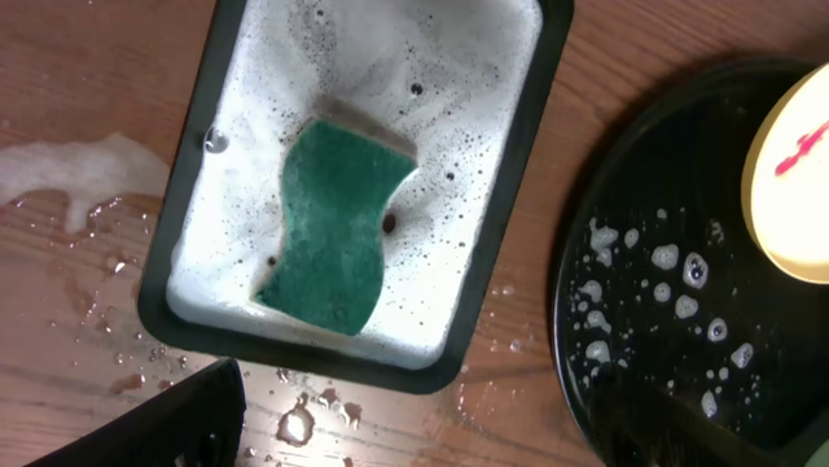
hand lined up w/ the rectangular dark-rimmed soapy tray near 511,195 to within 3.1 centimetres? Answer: No.
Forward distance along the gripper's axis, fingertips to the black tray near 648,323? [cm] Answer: Roughly 19.5 centimetres.
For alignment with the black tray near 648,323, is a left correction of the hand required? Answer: No.
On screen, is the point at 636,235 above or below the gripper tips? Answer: Above.
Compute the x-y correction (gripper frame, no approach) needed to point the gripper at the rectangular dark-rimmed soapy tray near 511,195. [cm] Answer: Right 6.5 centimetres; down 3.1 centimetres.
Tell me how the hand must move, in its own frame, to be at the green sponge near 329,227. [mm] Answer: Left 50 millimetres; down 33 millimetres; forward 152 millimetres.
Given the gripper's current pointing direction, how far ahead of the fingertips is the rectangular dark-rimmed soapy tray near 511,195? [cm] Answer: Roughly 20.1 centimetres.
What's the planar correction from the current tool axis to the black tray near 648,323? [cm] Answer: Right 18.3 centimetres; down 13.6 centimetres.
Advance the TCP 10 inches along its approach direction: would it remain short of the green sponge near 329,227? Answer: No.
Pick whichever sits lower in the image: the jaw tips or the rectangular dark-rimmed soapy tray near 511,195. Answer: The jaw tips.
